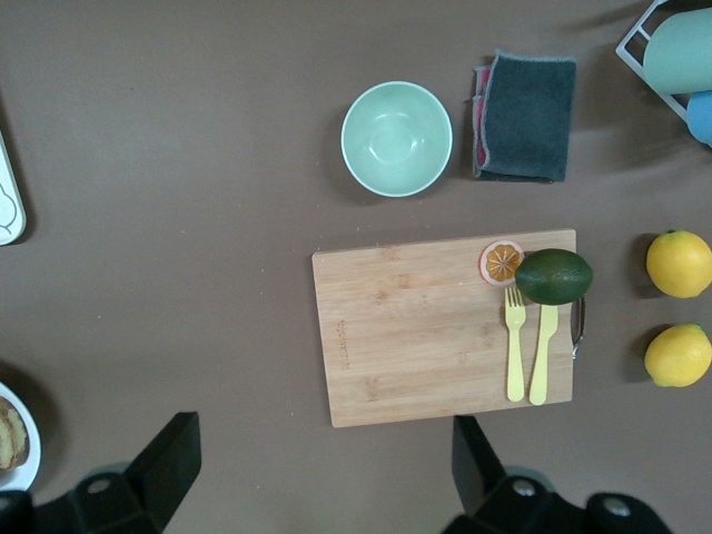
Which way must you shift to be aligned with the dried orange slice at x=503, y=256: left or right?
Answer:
right
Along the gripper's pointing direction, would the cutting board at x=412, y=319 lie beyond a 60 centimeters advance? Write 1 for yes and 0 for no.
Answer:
0
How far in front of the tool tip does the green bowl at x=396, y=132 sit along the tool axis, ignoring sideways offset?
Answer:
35.4 centimeters
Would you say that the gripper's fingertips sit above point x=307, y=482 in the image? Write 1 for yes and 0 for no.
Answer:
1
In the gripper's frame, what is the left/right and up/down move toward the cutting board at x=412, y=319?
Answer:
8.2 centimeters to the right, 4.9 centimeters down
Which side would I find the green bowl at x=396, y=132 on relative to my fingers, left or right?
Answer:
right
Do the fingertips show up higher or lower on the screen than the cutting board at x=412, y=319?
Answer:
lower
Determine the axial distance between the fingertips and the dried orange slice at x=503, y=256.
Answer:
36.8 centimeters
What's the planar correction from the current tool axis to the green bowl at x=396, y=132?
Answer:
5.8 centimeters to the right, 17.6 centimeters up
